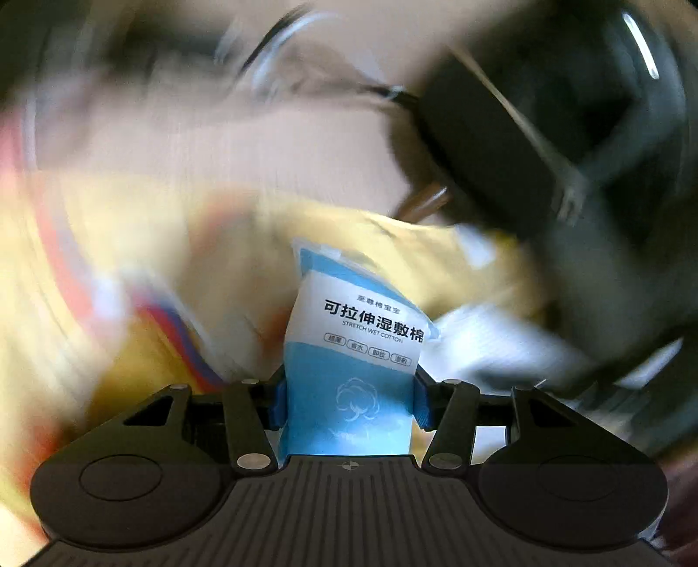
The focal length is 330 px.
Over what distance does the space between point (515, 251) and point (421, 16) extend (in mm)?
312

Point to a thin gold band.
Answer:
[517, 117]

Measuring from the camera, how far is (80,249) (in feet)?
0.455

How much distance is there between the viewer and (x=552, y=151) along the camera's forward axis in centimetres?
18.9

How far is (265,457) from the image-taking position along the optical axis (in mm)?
62

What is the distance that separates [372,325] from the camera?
127 mm

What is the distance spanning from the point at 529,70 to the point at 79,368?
13.10 inches

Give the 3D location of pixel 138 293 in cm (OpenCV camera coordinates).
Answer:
(-11.6, 0.3, 15.1)

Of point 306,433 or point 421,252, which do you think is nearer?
point 306,433

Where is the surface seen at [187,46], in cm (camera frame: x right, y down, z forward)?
(-14.8, -21.7, 20.5)

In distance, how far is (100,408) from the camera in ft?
0.387

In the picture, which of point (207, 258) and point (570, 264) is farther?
point (570, 264)

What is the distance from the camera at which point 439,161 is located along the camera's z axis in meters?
0.262

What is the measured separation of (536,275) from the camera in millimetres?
397

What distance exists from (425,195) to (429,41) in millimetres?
218

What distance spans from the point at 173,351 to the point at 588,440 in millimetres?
177

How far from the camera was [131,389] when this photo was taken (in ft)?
0.430
